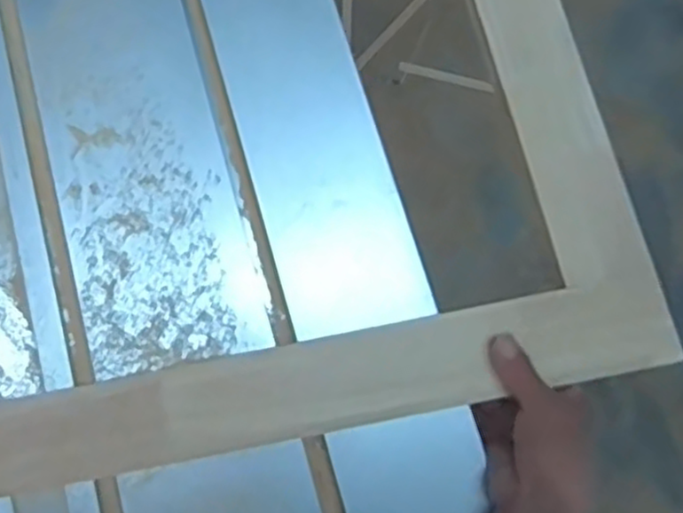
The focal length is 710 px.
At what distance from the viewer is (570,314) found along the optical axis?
582mm

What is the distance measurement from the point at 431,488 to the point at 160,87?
384mm

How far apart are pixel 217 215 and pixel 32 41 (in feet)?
0.739

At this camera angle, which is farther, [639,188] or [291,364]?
[639,188]

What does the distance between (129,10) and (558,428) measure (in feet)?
1.512

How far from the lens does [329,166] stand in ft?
1.914

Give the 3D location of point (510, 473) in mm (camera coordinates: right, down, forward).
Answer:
(110, 146, 556)

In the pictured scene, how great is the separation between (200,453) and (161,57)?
317 millimetres

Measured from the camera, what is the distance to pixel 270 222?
580mm

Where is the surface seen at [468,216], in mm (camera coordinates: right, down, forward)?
(226, -84, 1406)

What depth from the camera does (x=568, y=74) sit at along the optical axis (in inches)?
22.85

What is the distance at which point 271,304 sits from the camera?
0.576 m

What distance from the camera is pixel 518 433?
0.550 metres

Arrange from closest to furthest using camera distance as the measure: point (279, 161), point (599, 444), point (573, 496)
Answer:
point (573, 496) → point (279, 161) → point (599, 444)

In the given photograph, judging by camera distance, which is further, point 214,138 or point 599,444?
point 599,444

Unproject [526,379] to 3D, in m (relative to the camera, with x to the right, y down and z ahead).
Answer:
(0.124, 0.082, 0.558)

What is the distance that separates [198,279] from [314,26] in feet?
0.752

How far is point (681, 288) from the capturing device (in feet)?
5.238

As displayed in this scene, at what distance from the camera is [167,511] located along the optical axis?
544mm

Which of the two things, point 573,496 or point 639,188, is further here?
point 639,188

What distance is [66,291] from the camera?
0.550m

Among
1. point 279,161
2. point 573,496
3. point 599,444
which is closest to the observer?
point 573,496

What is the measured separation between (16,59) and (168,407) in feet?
1.046
